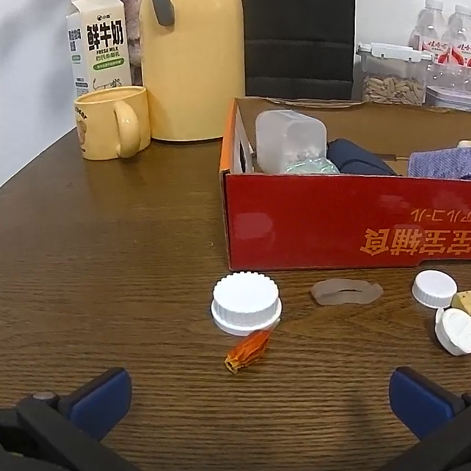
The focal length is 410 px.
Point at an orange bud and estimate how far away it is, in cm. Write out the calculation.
Location: (247, 351)
Endpoints: (226, 367), (273, 330)
Apparent size = √((273 - 226)² + (367 - 330)²) = 60 px
True size ≈ 3.2 cm
Distance = focal length · true size / apparent size = 410 · 3.2 / 60 = 21.9 cm
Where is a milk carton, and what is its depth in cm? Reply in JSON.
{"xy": [99, 43], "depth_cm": 48.8}
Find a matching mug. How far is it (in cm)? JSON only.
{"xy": [112, 123], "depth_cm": 43.0}
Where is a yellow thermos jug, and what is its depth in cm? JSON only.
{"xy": [190, 33], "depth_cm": 42.1}
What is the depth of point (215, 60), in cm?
45.4
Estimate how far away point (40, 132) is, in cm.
73.7
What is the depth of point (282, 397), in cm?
19.1
